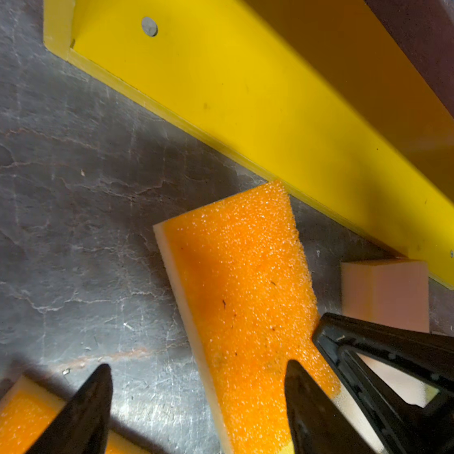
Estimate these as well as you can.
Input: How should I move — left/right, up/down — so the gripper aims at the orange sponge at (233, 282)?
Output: Right 0.7 inches / up 0.3 inches
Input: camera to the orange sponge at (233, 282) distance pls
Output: 4.9 inches
